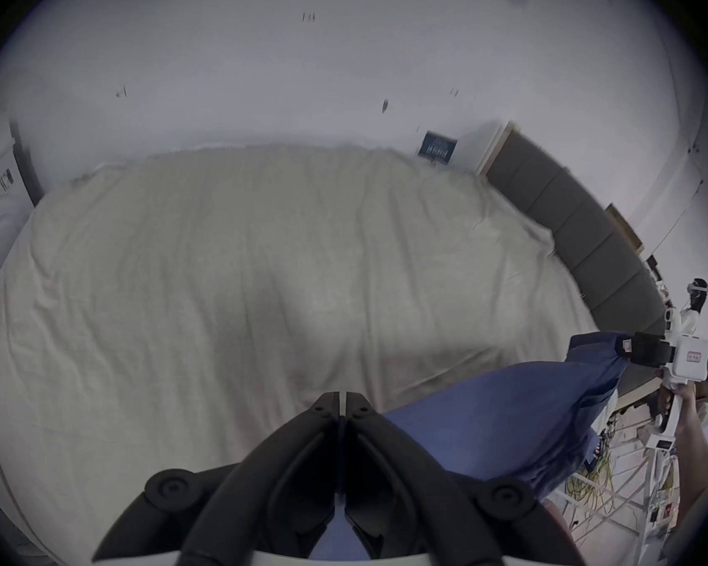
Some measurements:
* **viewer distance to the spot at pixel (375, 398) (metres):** 0.30
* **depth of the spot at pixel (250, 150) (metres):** 0.63
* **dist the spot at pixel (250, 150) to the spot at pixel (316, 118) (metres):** 0.28
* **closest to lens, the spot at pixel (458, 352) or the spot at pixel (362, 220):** spot at pixel (458, 352)
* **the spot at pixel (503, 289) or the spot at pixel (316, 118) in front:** spot at pixel (503, 289)
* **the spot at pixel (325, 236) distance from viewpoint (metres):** 0.45
